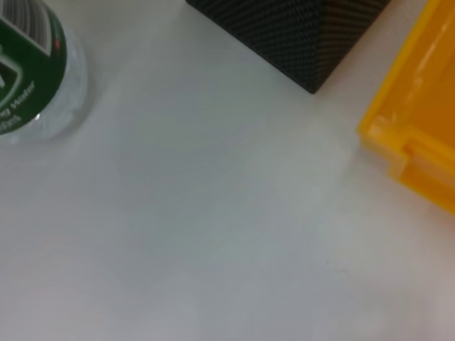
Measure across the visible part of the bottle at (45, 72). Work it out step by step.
True size ~ 5.3 cm
Endpoints: (45, 3), (45, 140)
Apparent size = 140 - 3 = 137 px
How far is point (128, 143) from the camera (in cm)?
20.8
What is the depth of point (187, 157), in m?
0.206
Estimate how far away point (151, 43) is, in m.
0.215
